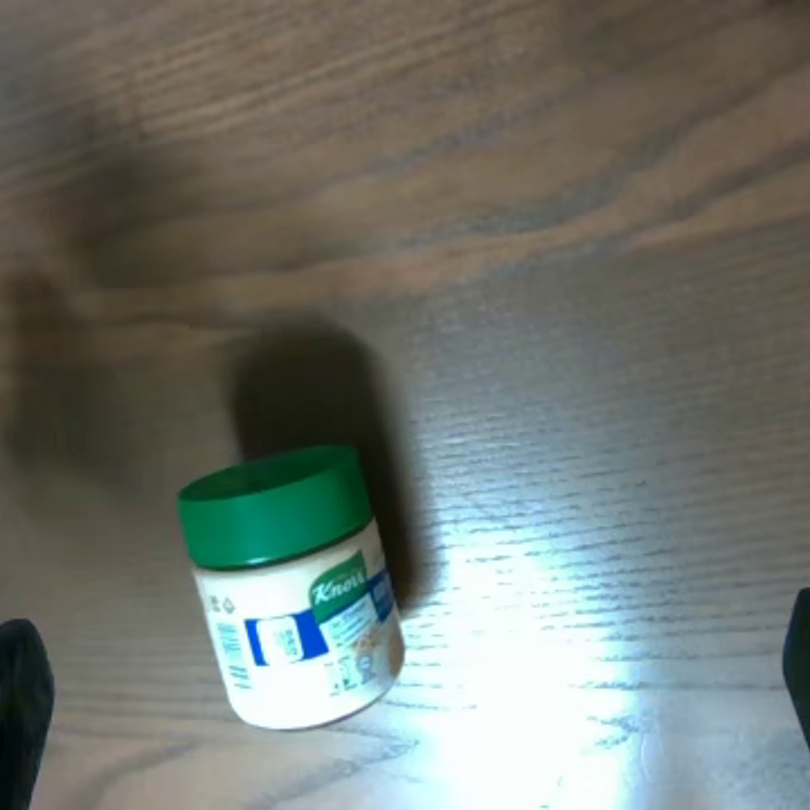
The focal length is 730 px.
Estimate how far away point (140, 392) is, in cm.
30.7
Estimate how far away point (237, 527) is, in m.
0.23
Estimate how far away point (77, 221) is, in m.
0.30
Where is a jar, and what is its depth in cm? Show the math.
Position in the image: (277, 518)
Opposite edges: (206, 613), (383, 567)
Apparent size = √((383 − 206)² + (613 − 567)²) = 183 px
Real size ≈ 6.0 cm
Depth = focal length × real size ÷ apparent size = 730 × 6.0 ÷ 183 = 23.9 cm
